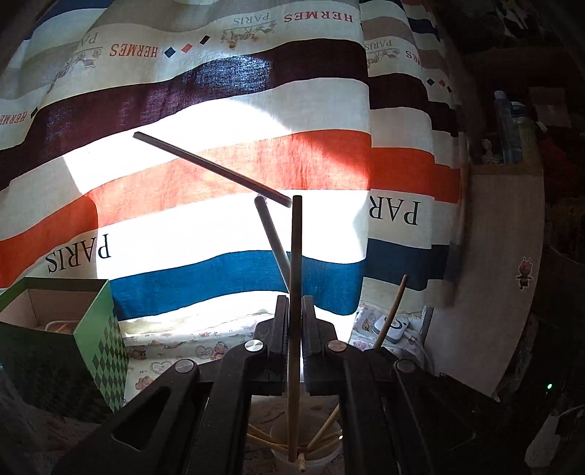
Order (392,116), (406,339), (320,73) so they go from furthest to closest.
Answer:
(406,339)
(392,116)
(320,73)

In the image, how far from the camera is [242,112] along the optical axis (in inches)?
9.27

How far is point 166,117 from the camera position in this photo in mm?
233

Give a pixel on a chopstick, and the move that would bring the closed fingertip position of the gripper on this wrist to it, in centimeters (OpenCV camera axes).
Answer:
(294, 292), offset (0.2, -1.2, -2.8)

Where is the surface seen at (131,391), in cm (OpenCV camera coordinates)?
(-20.5, 18.8, 18.6)

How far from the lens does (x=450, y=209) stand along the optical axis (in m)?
0.322

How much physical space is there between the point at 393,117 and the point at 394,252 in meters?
0.204

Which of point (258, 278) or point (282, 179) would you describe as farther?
point (258, 278)

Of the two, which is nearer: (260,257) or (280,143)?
(280,143)

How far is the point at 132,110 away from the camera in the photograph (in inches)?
7.90

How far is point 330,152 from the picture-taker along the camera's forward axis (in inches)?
8.48

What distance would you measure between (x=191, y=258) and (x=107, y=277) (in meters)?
0.139

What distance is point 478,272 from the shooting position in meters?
0.286

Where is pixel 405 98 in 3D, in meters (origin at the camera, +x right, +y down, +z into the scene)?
(0.171, -0.218, 0.253)

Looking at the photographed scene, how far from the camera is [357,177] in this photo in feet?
0.727

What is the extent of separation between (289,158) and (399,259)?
214 mm

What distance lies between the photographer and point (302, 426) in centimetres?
25.2

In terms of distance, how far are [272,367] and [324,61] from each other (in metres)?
0.282
